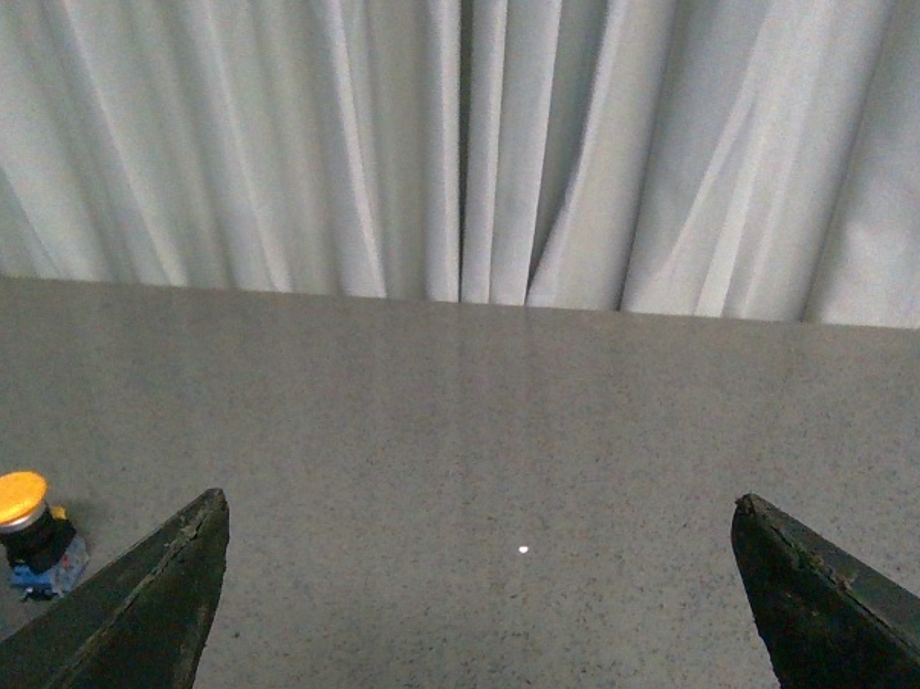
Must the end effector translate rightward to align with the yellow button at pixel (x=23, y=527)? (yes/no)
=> No.
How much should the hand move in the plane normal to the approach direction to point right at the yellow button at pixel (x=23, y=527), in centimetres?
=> Left 22.8cm, then down 16.4cm.
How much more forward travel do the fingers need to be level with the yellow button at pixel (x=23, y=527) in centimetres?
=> 16.2cm.
